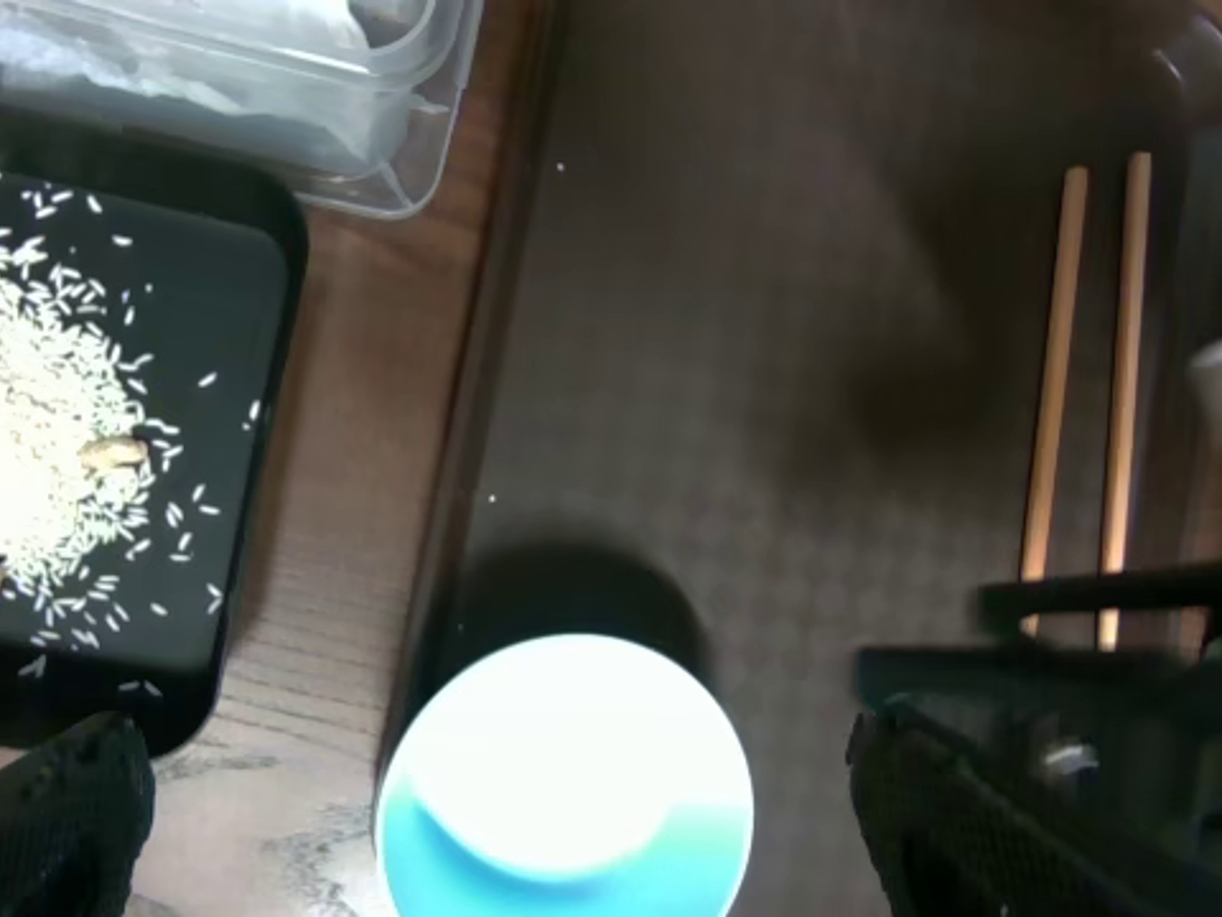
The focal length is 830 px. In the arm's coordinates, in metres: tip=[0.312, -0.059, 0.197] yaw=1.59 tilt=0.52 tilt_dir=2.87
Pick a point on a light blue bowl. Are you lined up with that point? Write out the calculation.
Light blue bowl: at (576, 739)
Spot straight below the gripper: (396, 576)
Error right in the picture ≈ 0.064 m
Error up in the picture ≈ -0.057 m
Picture right, in the arm's axes = (cos(yaw), sin(yaw)) = (cos(1.59), sin(1.59)) = (-0.019, 1.000)
Picture up, in the arm's axes = (-sin(yaw), cos(yaw)) = (-1.000, -0.019)
Move = error right × picture right + error up × picture up = 0.064 × (-0.019, 1.000) + (-0.057) × (-1.000, -0.019) = (0.056, 0.065) m
New position = tip + move = (0.312, -0.059) + (0.056, 0.065) = (0.368, 0.006) m
Length of the move = √(0.056² + 0.065²) = 0.086 m
Lined up (within 0.02 m)? 0.086 ≥ 0.02, so no
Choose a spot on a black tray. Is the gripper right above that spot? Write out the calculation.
Black tray: at (739, 449)
Spot straight below the gripper: (396, 576)
Error right in the picture ≈ 0.129 m
Error up in the picture ≈ 0.049 m
Picture right, in the arm's axes = (cos(yaw), sin(yaw)) = (cos(1.59), sin(1.59)) = (-0.019, 1.000)
Picture up, in the arm's axes = (-sin(yaw), cos(yaw)) = (-1.000, -0.019)
Move = error right × picture right + error up × picture up = 0.129 × (-0.019, 1.000) + 0.049 × (-1.000, -0.019) = (-0.051, 0.128) m
New position = tip + move = (0.312, -0.059) + (-0.051, 0.128) = (0.261, 0.069) m
Length of the move = √((-0.051)² + 0.128²) = 0.138 m
Lined up (within 0.02 m)? 0.138 ≥ 0.02, so no
